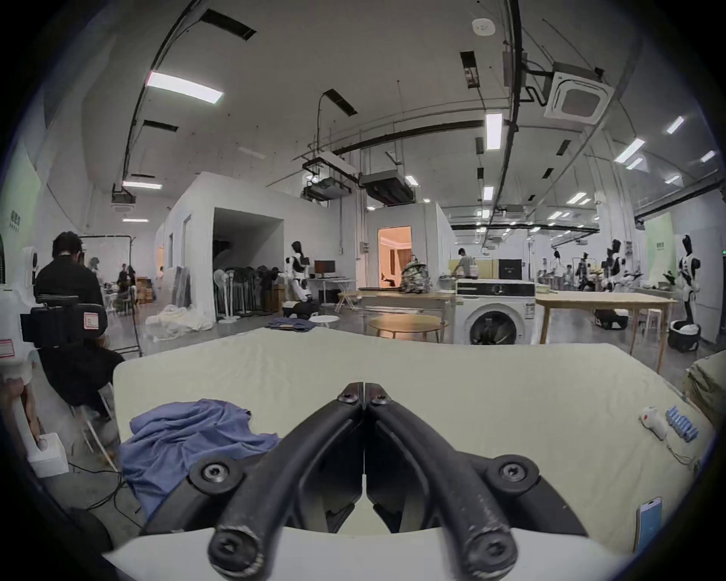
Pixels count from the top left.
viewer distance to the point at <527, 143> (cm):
452.0
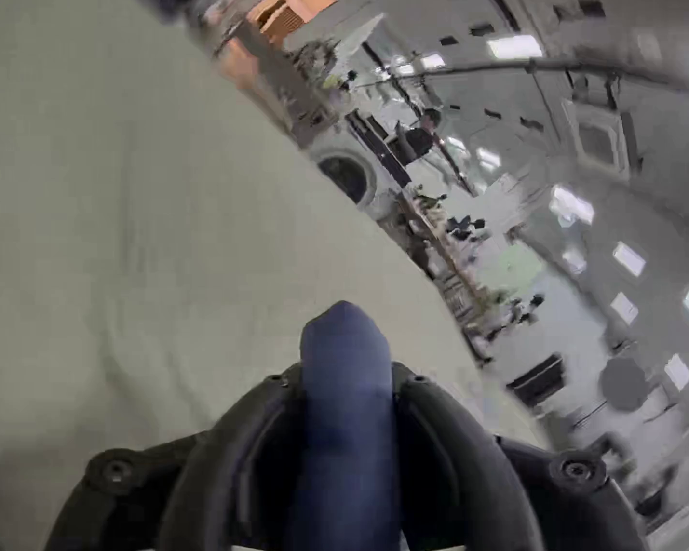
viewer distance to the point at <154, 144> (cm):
28.6
